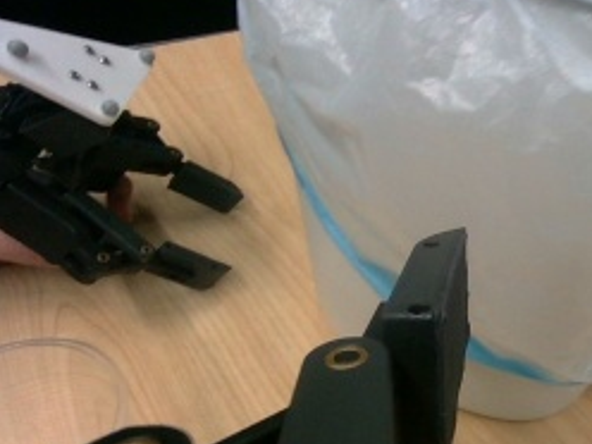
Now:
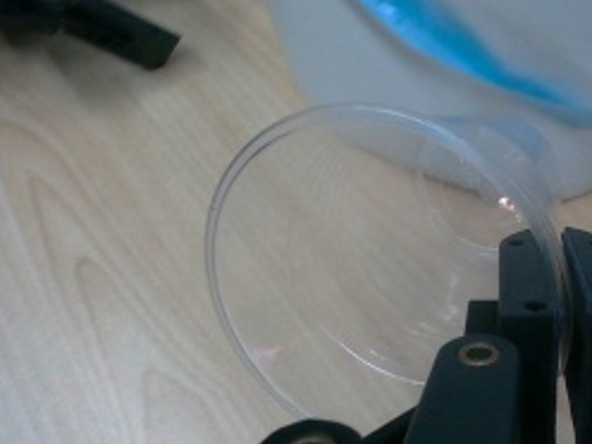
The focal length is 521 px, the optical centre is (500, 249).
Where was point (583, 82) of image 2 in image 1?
[554, 373]
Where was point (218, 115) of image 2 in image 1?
[255, 334]
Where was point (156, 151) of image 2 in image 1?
[202, 368]
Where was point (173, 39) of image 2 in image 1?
[225, 269]
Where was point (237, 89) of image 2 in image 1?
[272, 309]
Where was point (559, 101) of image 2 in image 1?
[536, 376]
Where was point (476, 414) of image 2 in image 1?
on the gripper
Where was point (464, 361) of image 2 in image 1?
on the gripper
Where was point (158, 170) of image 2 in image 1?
[203, 387]
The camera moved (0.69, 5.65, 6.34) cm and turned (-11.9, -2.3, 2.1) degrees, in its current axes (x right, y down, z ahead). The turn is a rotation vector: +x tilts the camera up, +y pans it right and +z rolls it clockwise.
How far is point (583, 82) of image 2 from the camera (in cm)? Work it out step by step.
Same point in image 1: (554, 373)
Lens distortion: small
With the camera's turn undone = (554, 373) rotated by (11.9, 2.3, -2.1) degrees = (576, 260)
Disparity in y = 260 - 82 = 178 px
Pixels from centre = 260 - 249 = 11 px
Depth = (focal length * move down - pixels from centre * move ahead) / disparity = (521 * 5.65 - 11 * 6.34) / 178 = (2943.65 - 69.74) / 178 = 2873.91 / 178 = 16.1 cm
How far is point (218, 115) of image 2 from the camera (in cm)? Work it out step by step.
Same point in image 1: (255, 334)
Lens distortion: small
With the camera's turn undone = (255, 334) rotated by (11.9, 2.3, -2.1) degrees = (284, 233)
Disparity in y = 233 - 115 = 118 px
Pixels from centre = 233 - 249 = -16 px
Depth = (focal length * move down - pixels from centre * move ahead) / disparity = (521 * 5.65 - (-16) * 6.34) / 118 = (2943.65 - (-101.44)) / 118 = 3045.09 / 118 = 25.8 cm
